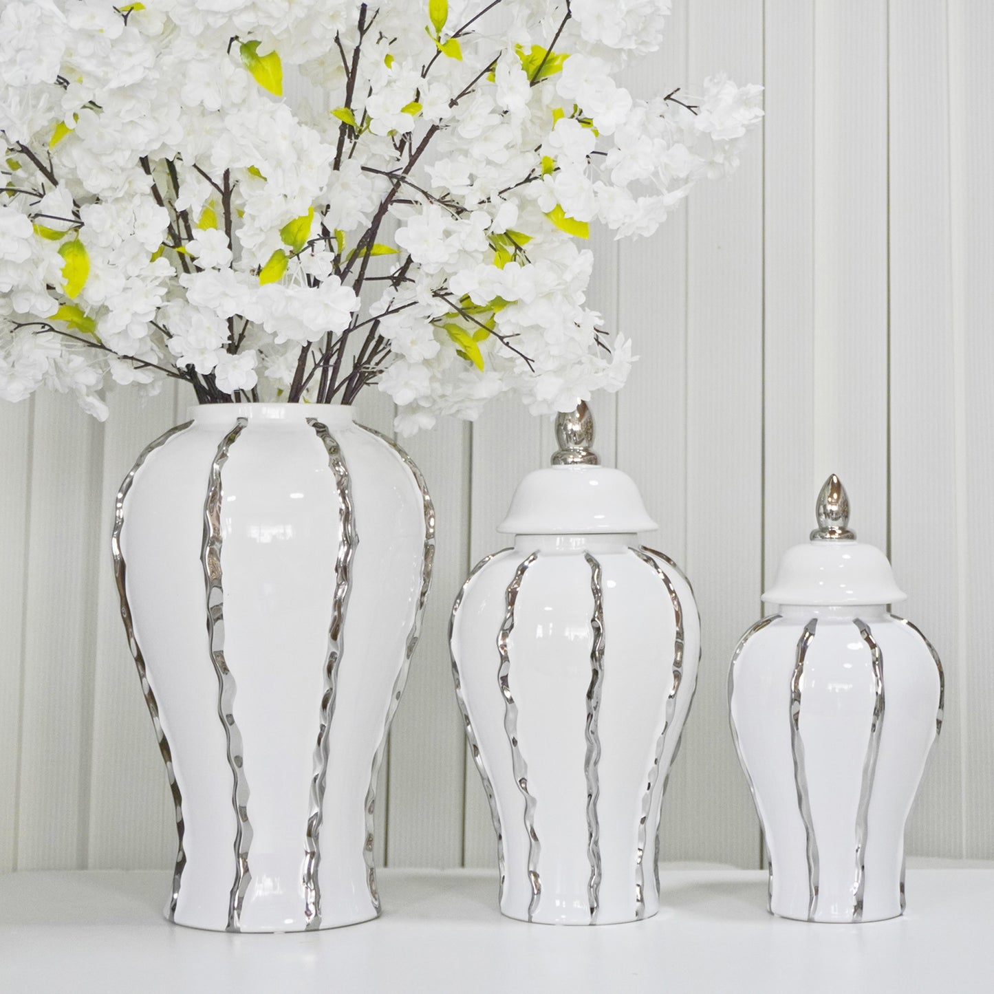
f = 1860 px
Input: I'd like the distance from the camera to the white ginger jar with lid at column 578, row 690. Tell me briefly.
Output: Estimated at 1.43m.
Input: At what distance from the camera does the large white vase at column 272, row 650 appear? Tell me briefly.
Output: That's 1.41m.
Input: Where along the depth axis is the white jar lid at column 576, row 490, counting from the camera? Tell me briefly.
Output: About 1.49m from the camera.
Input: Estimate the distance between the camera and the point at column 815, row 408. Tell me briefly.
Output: Roughly 1.78m from the viewpoint.
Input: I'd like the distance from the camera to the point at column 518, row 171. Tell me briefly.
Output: Close to 1.43m.
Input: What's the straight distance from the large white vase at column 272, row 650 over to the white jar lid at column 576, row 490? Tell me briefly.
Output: approx 0.27m
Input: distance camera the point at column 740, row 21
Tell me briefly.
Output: Somewhere near 1.80m.
